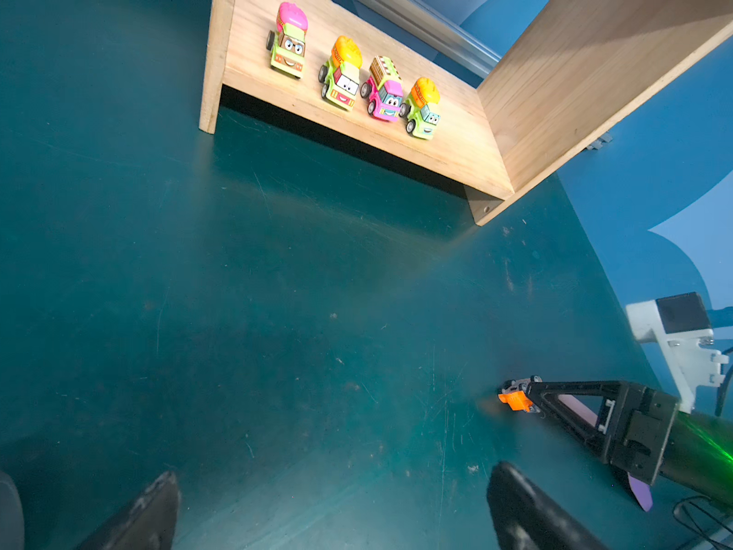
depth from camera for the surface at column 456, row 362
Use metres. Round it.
0.33 m.
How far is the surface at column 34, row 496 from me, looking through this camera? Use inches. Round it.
5 in.
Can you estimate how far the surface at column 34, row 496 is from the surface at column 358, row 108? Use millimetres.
360 mm.
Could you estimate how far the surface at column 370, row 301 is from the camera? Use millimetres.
306 mm.
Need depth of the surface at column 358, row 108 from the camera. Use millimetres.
324 mm.
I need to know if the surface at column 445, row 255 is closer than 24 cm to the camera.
Nope.
